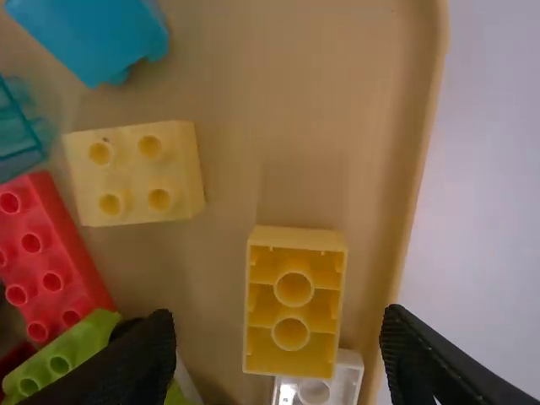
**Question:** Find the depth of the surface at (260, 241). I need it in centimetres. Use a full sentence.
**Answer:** The range from the camera to the surface at (260, 241) is 10.6 cm.

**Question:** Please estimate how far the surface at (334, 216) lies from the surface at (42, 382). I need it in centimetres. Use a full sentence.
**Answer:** A straight line from the surface at (334, 216) to the surface at (42, 382) would be 11.9 cm long.

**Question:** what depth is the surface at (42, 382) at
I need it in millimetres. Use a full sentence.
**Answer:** Along the camera's viewing axis, the surface at (42, 382) is 115 mm out.

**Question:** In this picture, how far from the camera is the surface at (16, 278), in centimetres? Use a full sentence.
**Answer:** Seen from the camera, the surface at (16, 278) lies at a depth of 12.4 cm.

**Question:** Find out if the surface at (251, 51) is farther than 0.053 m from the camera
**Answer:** Yes

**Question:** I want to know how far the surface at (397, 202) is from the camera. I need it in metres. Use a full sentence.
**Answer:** The distance between the lens and the surface at (397, 202) is 0.119 m.

